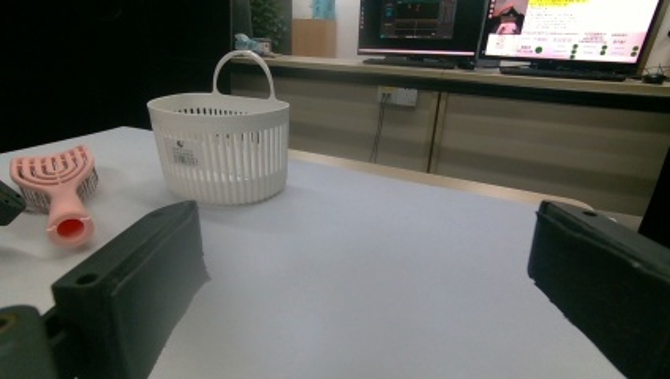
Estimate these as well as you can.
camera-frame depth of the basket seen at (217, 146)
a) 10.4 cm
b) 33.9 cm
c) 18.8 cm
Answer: b)
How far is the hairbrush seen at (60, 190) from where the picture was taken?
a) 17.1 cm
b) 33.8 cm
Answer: b)
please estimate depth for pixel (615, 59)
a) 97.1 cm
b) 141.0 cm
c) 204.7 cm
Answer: b)
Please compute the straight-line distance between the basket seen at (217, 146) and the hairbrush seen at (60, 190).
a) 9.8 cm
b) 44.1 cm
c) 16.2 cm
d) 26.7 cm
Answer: c)
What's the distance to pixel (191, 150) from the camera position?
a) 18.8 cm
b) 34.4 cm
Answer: b)
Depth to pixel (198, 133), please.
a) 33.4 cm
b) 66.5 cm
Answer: a)
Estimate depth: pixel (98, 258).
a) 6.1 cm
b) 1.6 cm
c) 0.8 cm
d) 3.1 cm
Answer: a)
